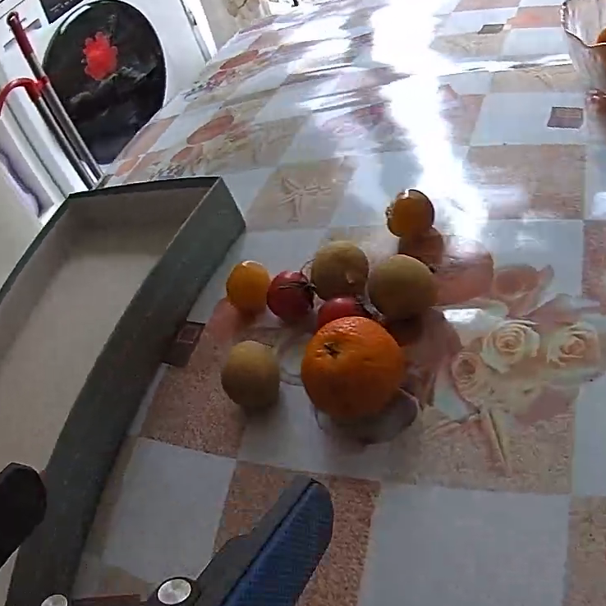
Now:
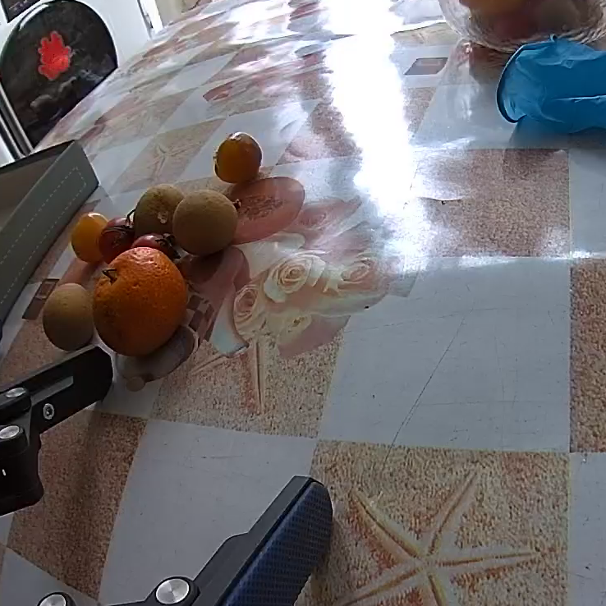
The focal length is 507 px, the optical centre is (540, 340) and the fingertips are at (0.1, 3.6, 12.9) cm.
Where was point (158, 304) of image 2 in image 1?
[386, 377]
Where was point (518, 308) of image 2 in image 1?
out of view
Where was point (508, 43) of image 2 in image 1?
out of view
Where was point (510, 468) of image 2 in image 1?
out of view
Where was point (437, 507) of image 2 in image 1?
out of view
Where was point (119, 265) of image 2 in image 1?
[337, 338]
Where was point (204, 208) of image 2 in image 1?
[402, 275]
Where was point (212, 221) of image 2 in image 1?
[416, 288]
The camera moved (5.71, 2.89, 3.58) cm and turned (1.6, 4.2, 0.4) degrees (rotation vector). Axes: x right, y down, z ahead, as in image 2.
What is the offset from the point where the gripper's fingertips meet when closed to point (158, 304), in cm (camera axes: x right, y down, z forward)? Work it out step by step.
Match in image 1: (386, 377)
Lens distortion: too large to triangulate
Depth by eye ≈ 12.7 cm
Right of the camera ≈ -12.1 cm
Down from the camera ≈ -1.2 cm
Offset = (right, down, depth) - fingertips = (-12.1, -1.2, 12.7) - (0.1, 3.6, 12.9) = (-12.2, -4.8, -0.2) cm
Between the fingers? no
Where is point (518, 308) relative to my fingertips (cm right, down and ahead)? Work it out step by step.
Match in image 1: out of view, so can't triangulate
Depth by eye ≈ 14.6 cm
Right of the camera = (x - centre x) × depth / focal length = (518 - 540) × 14.6 / 507 = -0.6 cm
Down from the camera = (y - centre y) × depth / focal length = (308 - 340) × 14.6 / 507 = -0.9 cm
Offset = (right, down, depth) - fingertips = (-0.6, -0.9, 14.6) - (0.1, 3.6, 12.9) = (-0.7, -4.5, 1.7) cm
Between the fingers? no
